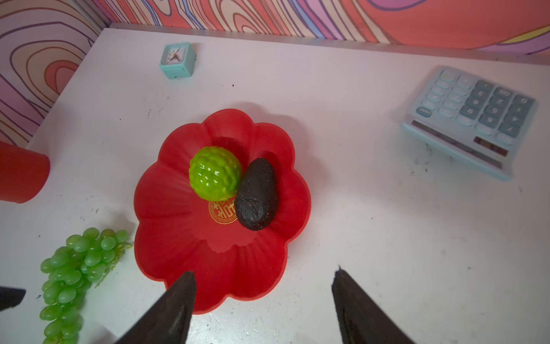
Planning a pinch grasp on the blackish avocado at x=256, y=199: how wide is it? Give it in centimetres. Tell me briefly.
Somewhere near 5.5 centimetres.

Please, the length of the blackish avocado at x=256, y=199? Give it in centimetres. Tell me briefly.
close to 9.1 centimetres

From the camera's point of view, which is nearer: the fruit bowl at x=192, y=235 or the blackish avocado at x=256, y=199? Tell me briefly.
The blackish avocado, I think.

